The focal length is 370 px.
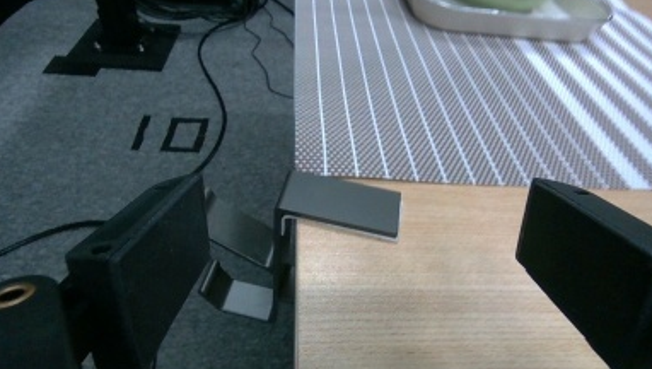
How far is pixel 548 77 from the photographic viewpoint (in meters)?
0.227

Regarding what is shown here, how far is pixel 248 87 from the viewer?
1.210 metres

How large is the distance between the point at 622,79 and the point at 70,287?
306 mm

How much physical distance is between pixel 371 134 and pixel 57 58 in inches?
55.22

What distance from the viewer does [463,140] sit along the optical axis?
0.176 metres

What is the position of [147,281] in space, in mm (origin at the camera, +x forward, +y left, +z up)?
(69, 33, -18)

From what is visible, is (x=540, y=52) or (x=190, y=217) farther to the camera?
(x=540, y=52)

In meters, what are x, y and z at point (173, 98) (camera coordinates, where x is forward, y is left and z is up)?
(1.126, 0.464, 0.262)

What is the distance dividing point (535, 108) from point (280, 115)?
0.985 metres

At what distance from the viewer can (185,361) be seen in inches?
25.73

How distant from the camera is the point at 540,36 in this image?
25.9 cm

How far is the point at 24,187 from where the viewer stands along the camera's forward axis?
0.856 meters

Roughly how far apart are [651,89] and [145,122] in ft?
3.571

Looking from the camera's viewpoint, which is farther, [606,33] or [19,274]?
[19,274]

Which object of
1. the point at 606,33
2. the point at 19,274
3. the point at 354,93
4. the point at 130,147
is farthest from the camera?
the point at 130,147

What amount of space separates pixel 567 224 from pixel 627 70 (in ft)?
0.791

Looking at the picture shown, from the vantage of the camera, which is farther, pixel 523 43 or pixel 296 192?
pixel 523 43

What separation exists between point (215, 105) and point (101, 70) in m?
0.398

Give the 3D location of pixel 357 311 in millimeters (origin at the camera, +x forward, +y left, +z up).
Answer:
(115, -10, -40)

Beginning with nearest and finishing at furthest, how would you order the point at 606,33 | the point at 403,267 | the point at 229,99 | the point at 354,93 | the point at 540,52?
the point at 403,267 < the point at 354,93 < the point at 540,52 < the point at 606,33 < the point at 229,99

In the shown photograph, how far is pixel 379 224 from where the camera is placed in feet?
0.443

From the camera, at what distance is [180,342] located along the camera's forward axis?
0.672 meters

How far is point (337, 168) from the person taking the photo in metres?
0.155
